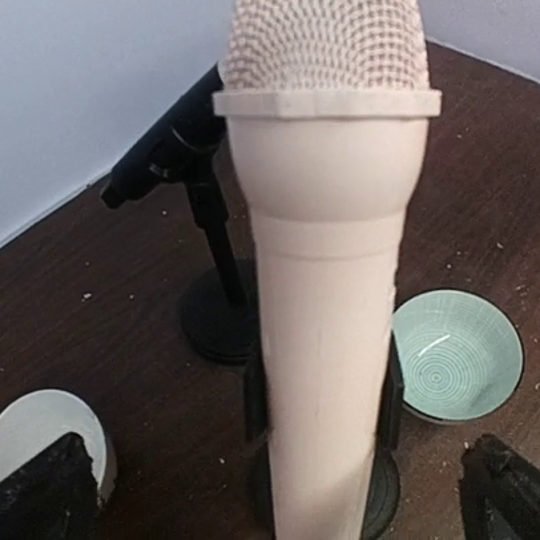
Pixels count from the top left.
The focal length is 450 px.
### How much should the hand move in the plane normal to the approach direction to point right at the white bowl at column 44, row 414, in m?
Left: 0.189 meters and down: 0.175 meters.

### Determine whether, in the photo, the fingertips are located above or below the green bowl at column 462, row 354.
Below.

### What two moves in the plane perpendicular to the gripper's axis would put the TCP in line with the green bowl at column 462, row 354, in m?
Right: 0.154 meters and down: 0.146 meters.

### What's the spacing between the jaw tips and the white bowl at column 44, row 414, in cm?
30.3 centimeters.

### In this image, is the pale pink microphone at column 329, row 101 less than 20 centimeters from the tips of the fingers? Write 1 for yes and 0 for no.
1

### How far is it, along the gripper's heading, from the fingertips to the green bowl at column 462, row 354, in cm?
21.0 centimeters.

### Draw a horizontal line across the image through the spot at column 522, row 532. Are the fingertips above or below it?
Above.

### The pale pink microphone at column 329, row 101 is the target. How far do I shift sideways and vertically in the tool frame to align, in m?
Right: 0.009 meters and up: 0.076 meters.

